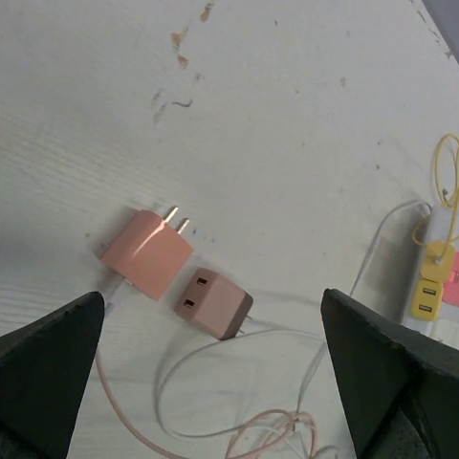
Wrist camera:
- Which side of the image should the yellow USB plug located at (x=426, y=305) move toward to become horizontally centred?
[A] right
[B] left
- [B] left
- Is the Euclidean distance from the gripper fingertips to the corded yellow plug located at (x=436, y=268) greater than 80 centimeters?
[A] No
[B] Yes
- [A] No
